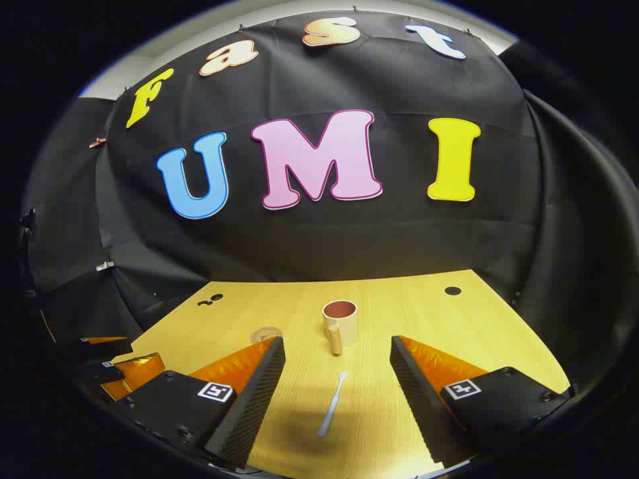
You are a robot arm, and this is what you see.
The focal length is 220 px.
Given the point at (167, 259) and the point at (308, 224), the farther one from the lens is the point at (167, 259).
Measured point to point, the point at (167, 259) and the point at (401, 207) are 942 mm apart.
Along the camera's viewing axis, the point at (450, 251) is 627 mm out.
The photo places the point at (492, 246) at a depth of 588 mm.
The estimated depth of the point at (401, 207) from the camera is 592 mm.
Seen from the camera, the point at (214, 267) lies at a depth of 789 mm.
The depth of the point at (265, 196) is 609 mm.
